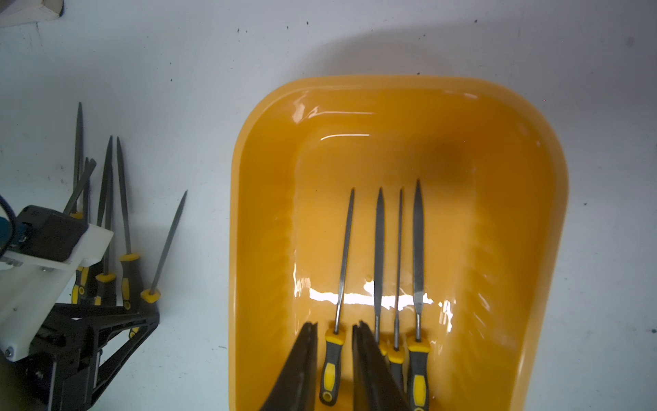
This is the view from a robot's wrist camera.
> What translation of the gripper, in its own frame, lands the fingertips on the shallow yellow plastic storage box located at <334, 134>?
0.1 inches to the right / 2.1 inches up / 4.9 inches forward
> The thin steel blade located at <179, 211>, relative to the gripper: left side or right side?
Left
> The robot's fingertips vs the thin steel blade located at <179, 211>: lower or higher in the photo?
Lower
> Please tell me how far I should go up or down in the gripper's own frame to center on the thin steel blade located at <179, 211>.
0.8 inches down
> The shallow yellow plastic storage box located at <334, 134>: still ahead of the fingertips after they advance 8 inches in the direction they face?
No
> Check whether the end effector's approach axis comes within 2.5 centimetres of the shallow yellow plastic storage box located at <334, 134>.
No
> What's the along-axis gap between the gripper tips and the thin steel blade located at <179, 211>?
Around 5.5 inches
